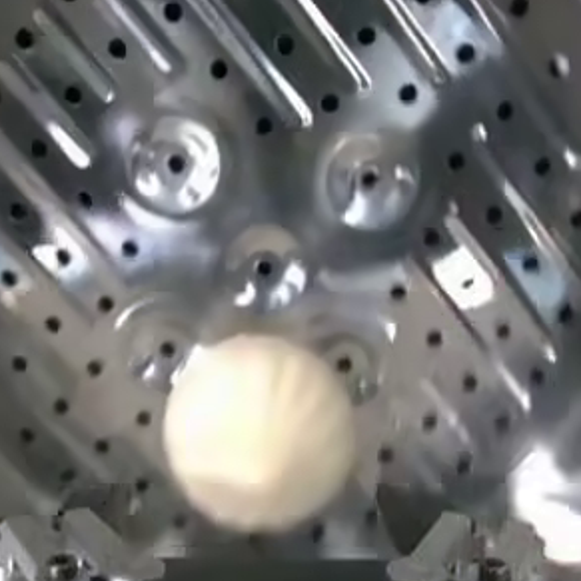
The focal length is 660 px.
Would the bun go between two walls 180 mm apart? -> yes
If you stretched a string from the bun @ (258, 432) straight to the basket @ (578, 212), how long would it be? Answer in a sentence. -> The segment joining the bun and the basket has a length of 147 mm.
